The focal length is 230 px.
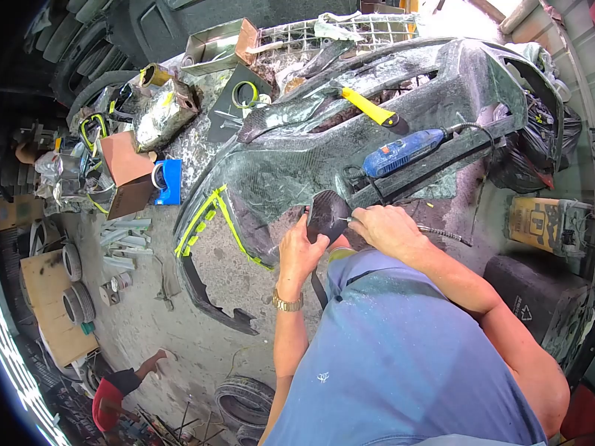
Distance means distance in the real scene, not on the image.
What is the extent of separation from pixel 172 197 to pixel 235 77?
1.487ft

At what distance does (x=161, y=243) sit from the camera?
1811 mm

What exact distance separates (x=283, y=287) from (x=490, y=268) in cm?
156.8

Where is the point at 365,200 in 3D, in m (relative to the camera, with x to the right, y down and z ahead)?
(0.147, -0.050, 0.481)

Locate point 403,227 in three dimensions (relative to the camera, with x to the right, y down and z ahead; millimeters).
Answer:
(163, 7, 328)

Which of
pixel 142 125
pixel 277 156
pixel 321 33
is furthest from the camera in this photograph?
pixel 142 125

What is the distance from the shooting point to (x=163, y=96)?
0.60 metres

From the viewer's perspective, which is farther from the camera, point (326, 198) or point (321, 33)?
point (321, 33)

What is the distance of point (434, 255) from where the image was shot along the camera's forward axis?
0.30 meters

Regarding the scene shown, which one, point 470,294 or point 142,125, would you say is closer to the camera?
point 470,294

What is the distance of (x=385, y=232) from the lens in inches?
13.18

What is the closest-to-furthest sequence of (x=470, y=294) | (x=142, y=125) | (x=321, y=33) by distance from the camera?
(x=470, y=294) < (x=321, y=33) < (x=142, y=125)

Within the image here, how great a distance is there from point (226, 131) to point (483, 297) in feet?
2.56

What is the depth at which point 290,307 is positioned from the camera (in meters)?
0.38

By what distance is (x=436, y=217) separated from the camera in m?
1.26

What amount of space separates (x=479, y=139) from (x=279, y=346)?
2.140 ft

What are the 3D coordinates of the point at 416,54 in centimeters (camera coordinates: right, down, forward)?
(28.0, -42.3, 39.2)

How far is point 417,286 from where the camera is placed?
0.35 m

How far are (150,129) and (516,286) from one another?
1875 mm

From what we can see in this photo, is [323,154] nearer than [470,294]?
No

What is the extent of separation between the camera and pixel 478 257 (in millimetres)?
1216

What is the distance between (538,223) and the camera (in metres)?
0.75

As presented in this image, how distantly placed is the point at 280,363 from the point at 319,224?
0.922 feet
